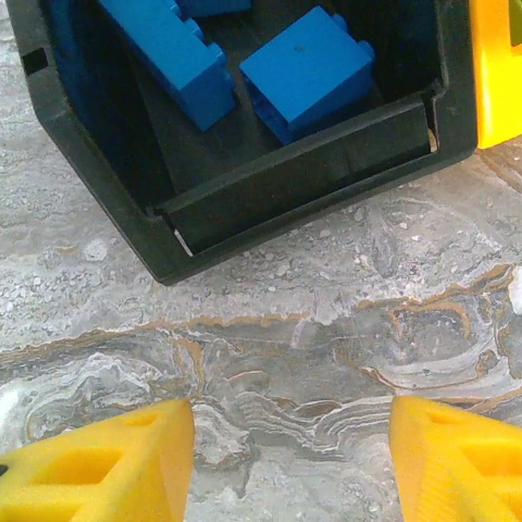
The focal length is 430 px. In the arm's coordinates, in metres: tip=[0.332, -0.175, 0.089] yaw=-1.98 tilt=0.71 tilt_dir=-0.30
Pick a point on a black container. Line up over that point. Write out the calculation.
Black container: pixel (191, 196)
Where the gripper would land: (308, 402)
Offset right in the picture: about -0.033 m
Offset up in the picture: about 0.066 m
Picture right, in the arm's axes = (cos(yaw), sin(yaw)) = (cos(-1.98), sin(-1.98)) = (-0.398, -0.917)
Picture up, in the arm's axes = (-sin(yaw), cos(yaw)) = (0.917, -0.398)
Move = offset right * picture right + offset up * picture up = -0.033 * (-0.398, -0.917) + 0.066 * (0.917, -0.398) = (0.074, 0.004) m
Target = tip + move = (0.332, -0.175) + (0.074, 0.004) = (0.406, -0.171) m
Length of the move = sqrt(0.074^2 + 0.004^2) = 0.074 m
Lined up already (within 0.02 m)? 0.074 >= 0.02, so no
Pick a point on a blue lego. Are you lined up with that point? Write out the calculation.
Blue lego: pixel (307, 78)
Where the gripper would land: (308, 402)
Offset right in the picture: about 0.004 m
Offset up in the picture: about 0.113 m
Picture right, in the arm's axes = (cos(yaw), sin(yaw)) = (cos(-1.98), sin(-1.98)) = (-0.398, -0.917)
Picture up, in the arm's axes = (-sin(yaw), cos(yaw)) = (0.917, -0.398)
Move = offset right * picture right + offset up * picture up = 0.004 * (-0.398, -0.917) + 0.113 * (0.917, -0.398) = (0.102, -0.049) m
Target = tip + move = (0.332, -0.175) + (0.102, -0.049) = (0.434, -0.224) m
Length of the move = sqrt(0.102^2 + (-0.049)^2) = 0.113 m
Lined up (within 0.02 m)? 0.113 >= 0.02, so no
